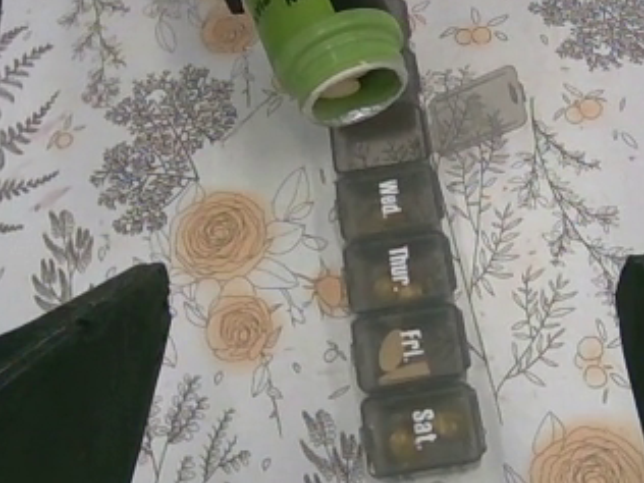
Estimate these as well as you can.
Input: Which lies at a shorter distance from the camera: the spot at pixel (314, 82) or the spot at pixel (117, 104)? Tell me briefly.
Output: The spot at pixel (314, 82), by the look of it.
Input: So how far is the spot at pixel (267, 64) from the spot at pixel (363, 412)? Tell me briefly.
Output: Close to 0.169 m.
Input: At what distance from the camera does the spot at pixel (433, 447) appear? Tell me briefly.
Output: Roughly 0.266 m.
Input: Of the two, the spot at pixel (329, 70) and the spot at pixel (267, 64), which one is farther back? Tell me briefly.
Output: the spot at pixel (267, 64)
Input: Estimate the distance from the camera to the spot at pixel (632, 414). Tell me briefly.
Output: The depth is 0.280 m.
Input: Distance of the spot at pixel (363, 412) from the lens? Tell me briefly.
Output: It's about 0.280 m away.
Input: What's the length of the vector from the spot at pixel (117, 104) to the spot at pixel (314, 82)? Tell me briefly.
Output: About 0.132 m, straight-line.
